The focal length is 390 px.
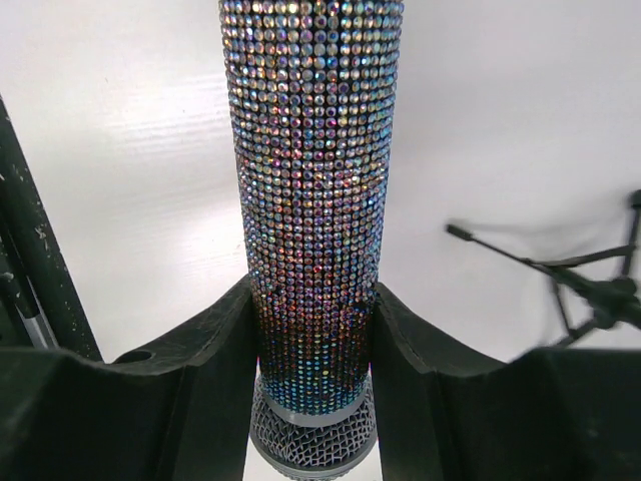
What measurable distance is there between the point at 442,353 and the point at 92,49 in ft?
0.994

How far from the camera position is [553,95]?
12.07 inches

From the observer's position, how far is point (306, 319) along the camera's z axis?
0.100 metres

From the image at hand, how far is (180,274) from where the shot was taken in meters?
0.322

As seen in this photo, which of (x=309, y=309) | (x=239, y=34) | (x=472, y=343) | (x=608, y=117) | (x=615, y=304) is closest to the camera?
(x=239, y=34)

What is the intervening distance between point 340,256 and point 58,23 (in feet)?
0.940

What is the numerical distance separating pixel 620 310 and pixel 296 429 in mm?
261

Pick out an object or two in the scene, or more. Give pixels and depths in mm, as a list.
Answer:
- microphone (312, 200): 86 mm

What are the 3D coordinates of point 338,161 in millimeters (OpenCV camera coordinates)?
(3, -17, 83)

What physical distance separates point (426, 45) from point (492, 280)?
0.675ft

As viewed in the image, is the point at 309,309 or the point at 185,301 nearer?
the point at 309,309

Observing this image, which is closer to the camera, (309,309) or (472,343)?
(309,309)

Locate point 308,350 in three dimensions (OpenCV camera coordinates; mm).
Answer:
(-3, 29, 102)

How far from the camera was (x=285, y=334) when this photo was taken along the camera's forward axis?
3.60 inches

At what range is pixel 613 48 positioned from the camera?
0.984ft

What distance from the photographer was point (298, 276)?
0.312 ft

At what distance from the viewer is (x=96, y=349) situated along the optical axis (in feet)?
1.116

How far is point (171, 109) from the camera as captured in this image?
11.13 inches
